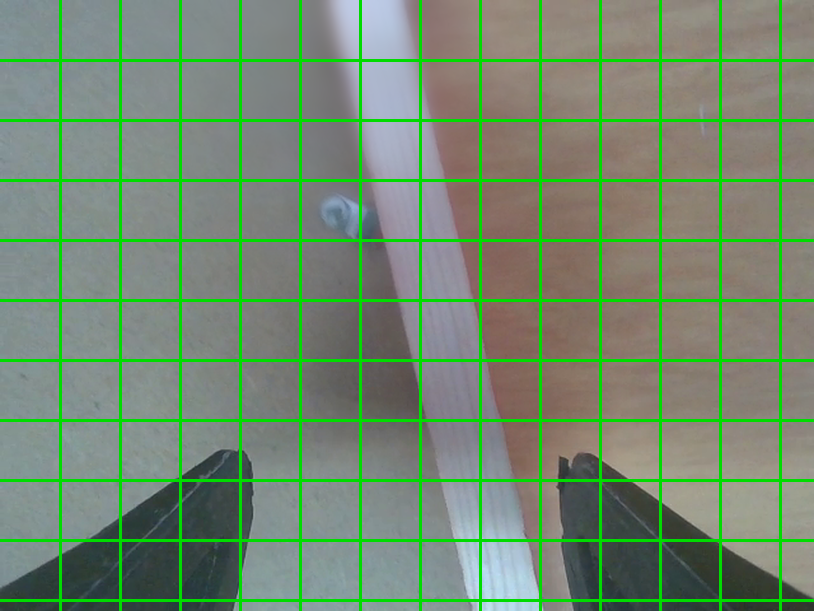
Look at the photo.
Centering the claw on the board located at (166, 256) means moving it 2.5 inches left and 1.0 inches up.
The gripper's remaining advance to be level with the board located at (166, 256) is 1.9 inches.
